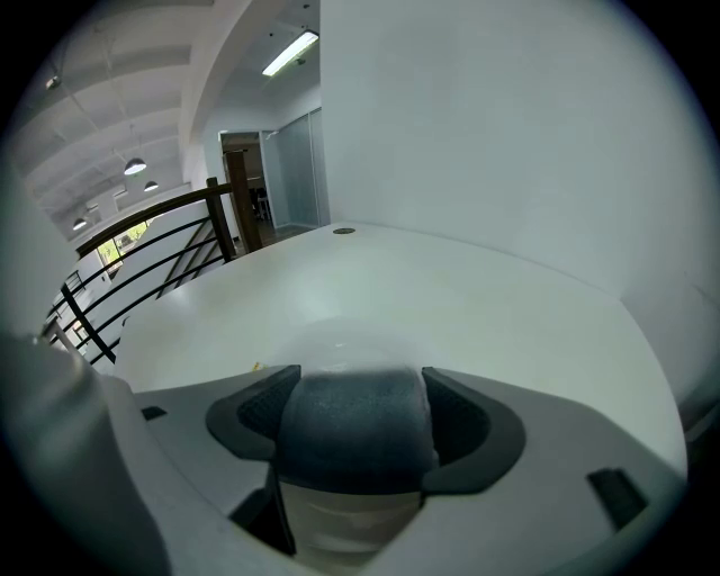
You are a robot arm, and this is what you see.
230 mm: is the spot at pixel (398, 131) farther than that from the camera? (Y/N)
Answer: Y
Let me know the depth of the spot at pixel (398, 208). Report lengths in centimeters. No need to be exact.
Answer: 43 cm
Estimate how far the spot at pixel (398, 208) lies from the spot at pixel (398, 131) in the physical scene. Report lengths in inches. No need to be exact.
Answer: 8 in
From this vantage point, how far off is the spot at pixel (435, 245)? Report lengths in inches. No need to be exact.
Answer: 13 in
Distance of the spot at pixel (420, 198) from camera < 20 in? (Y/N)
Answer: Y
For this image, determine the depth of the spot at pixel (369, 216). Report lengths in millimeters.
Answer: 496 mm
